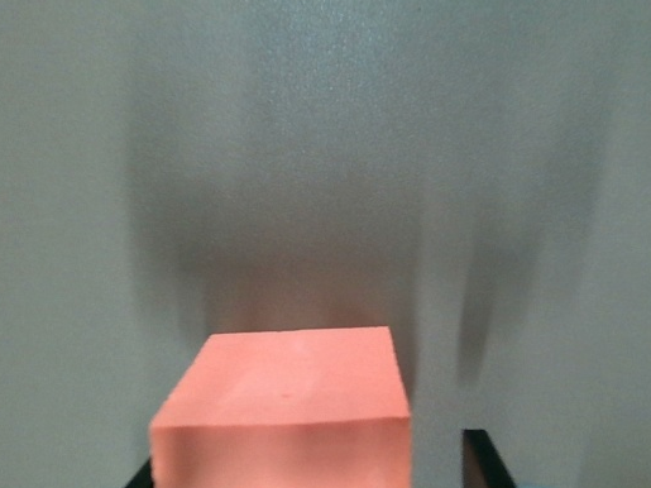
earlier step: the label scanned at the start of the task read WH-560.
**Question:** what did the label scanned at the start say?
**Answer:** the label read WH-560.

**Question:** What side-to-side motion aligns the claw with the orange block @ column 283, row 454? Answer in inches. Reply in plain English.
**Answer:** The TCP must translate sideways to align with the orange block @ column 283, row 454, by 0.3 inches to the left.

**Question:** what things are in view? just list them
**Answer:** coral-orange block, grey surface, dark gripper parts

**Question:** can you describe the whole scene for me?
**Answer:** a coral-orange block sits at the bottom of the view against a plain grey, slightly shiny surface. blurry shadows or reflections stretch up the surface above it, and dark bits that look like gripper parts show near the bottom edge.

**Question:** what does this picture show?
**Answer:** it's a close-up of a coral-orange block on a smooth grey surface, with parts of a dark gripper at the bottom edge.

